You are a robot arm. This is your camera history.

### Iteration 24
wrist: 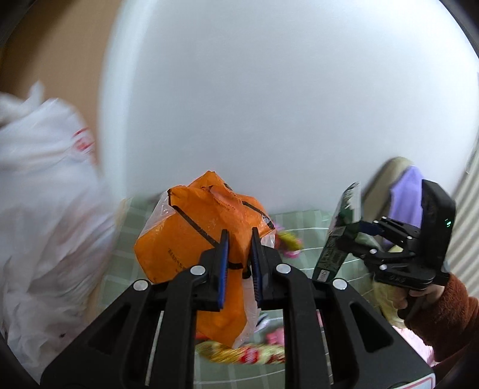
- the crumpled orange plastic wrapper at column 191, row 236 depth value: 124 mm
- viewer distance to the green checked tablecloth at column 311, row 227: 381 mm
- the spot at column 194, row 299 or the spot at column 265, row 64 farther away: the spot at column 265, row 64
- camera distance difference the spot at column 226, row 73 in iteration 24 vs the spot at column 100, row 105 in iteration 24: 50 mm

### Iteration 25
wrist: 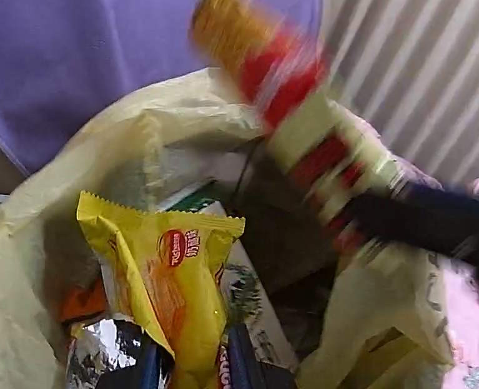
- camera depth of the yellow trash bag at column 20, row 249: 122 mm

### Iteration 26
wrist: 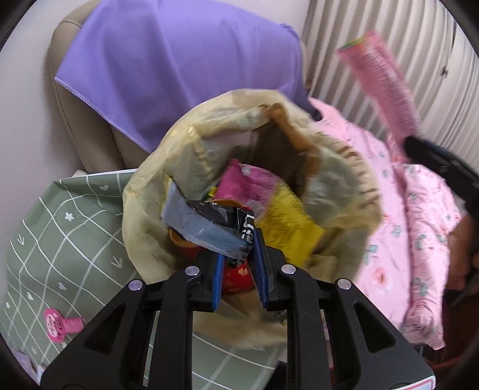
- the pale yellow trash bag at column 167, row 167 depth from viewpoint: 153 mm
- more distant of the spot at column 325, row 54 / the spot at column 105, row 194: the spot at column 325, row 54
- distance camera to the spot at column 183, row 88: 183 mm

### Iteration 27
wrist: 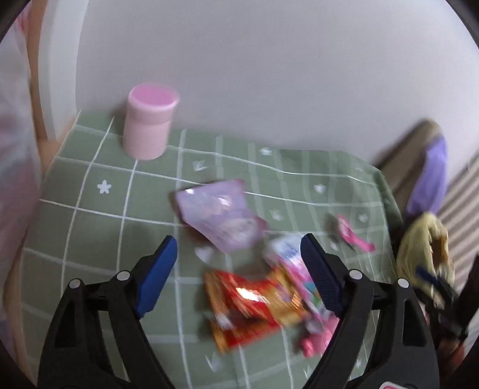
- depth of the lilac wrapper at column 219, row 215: 185 mm
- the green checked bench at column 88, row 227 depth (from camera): 119 mm
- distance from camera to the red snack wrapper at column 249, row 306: 122 mm
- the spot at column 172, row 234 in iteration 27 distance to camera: 156 mm
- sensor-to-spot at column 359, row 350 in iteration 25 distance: 175 mm
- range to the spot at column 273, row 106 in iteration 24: 251 mm
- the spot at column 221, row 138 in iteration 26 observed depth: 199 mm
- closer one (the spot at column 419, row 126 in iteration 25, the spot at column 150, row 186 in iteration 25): the spot at column 150, row 186 in iteration 25
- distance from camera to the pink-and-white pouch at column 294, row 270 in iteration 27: 161 mm
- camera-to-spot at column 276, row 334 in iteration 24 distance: 222 mm
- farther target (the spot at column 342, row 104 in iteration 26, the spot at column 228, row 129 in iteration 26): the spot at column 342, row 104 in iteration 26
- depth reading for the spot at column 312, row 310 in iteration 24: 52 mm
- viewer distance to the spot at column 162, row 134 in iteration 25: 195 mm
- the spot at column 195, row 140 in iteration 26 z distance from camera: 178 mm
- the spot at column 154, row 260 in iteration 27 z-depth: 85 mm
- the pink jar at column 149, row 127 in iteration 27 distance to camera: 150 mm
